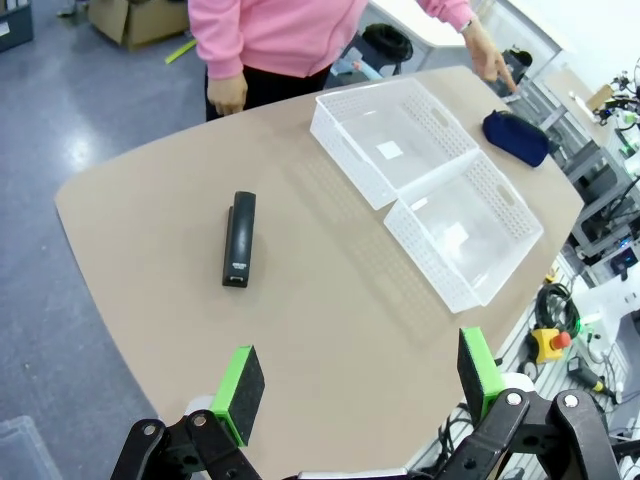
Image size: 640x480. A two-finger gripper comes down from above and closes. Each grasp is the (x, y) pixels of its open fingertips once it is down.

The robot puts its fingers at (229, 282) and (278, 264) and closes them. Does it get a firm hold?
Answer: No

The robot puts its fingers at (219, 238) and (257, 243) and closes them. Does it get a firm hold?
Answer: Yes

